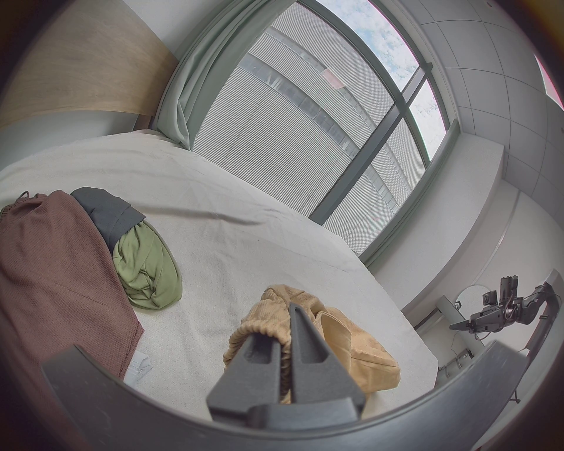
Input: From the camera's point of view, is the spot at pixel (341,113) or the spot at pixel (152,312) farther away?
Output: spot at pixel (341,113)
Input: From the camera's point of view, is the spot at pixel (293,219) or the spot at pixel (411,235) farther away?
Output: spot at pixel (411,235)
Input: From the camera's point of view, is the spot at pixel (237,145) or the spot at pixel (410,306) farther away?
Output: spot at pixel (410,306)
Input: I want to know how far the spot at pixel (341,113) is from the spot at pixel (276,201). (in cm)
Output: 97.7
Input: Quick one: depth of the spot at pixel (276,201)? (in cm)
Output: 116.2
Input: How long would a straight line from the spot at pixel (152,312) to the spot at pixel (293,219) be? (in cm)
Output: 92.1
